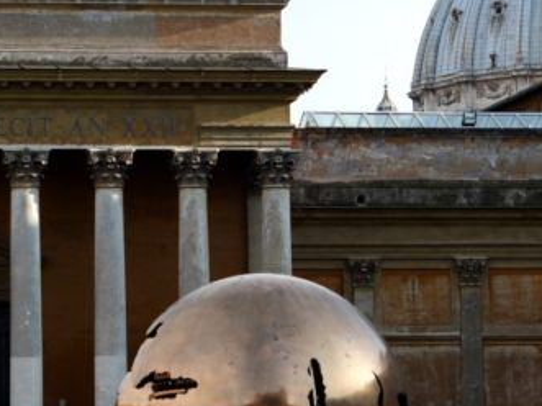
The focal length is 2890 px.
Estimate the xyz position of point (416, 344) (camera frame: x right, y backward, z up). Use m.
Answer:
(3.30, -65.67, -3.21)

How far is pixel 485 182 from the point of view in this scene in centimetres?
6564

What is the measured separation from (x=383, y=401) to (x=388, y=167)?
1588 inches

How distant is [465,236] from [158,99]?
882 cm

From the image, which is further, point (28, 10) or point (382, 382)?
point (28, 10)

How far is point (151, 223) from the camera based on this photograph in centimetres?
6354

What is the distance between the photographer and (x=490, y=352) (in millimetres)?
65903

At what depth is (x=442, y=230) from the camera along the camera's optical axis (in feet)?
216

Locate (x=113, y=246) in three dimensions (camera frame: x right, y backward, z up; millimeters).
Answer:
(-3295, -60529, -910)

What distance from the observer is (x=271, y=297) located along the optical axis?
25.6 meters

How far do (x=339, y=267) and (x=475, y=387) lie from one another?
4.09 m

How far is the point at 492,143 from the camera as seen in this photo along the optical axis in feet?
218

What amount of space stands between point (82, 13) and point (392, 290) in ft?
32.8

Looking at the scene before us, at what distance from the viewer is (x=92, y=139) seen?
60.8 metres

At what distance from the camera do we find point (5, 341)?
62885 mm

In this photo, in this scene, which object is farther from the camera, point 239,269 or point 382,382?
point 239,269

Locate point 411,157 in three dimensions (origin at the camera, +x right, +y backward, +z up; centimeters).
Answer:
(322, -6609, 103)

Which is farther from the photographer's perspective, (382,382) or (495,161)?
(495,161)

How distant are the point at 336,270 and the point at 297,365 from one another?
40431mm

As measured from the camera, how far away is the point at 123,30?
61758 mm

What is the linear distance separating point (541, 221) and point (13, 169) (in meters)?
13.0
